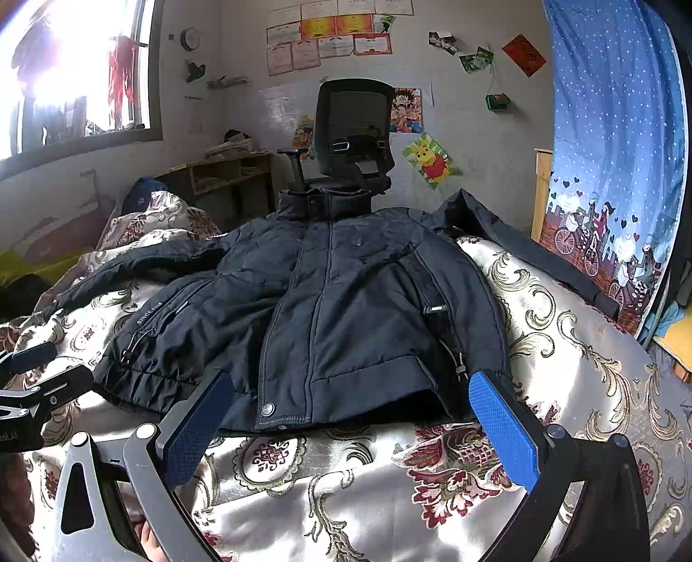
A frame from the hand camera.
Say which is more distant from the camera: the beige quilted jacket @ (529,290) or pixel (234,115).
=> No beige quilted jacket in view
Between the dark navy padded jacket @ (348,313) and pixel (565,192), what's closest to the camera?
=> The dark navy padded jacket @ (348,313)
